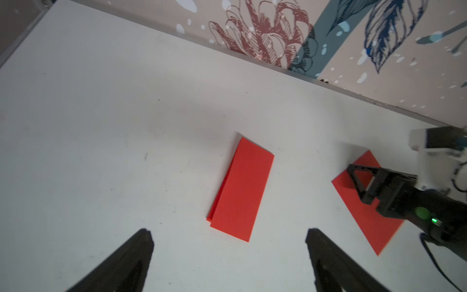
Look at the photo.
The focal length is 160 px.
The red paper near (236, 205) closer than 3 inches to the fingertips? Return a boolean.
false
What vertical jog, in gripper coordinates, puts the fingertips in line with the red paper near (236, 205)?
down 4.4 inches
